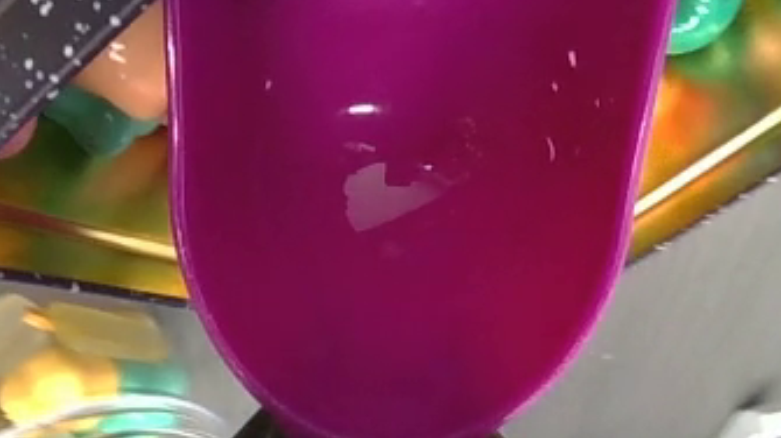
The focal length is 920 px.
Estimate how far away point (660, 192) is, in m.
0.238
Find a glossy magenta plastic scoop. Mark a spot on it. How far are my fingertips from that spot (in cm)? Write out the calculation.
Where the fingertips would meet: pixel (378, 431), depth: about 14.9 cm
Glossy magenta plastic scoop: pixel (409, 140), depth: about 11.9 cm
Forward = object depth - fingertip depth = 11.9 - 14.9 = -3.0 cm
Right of the fingertips: about 0.5 cm
Down from the fingertips: about -4.1 cm
Total distance = sqrt(forward^2 + right^2 + down^2) = sqrt((-3.0)^2 + 0.5^2 + (-4.1)^2) = 5.1 cm
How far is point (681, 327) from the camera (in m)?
0.436
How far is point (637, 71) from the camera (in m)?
0.110
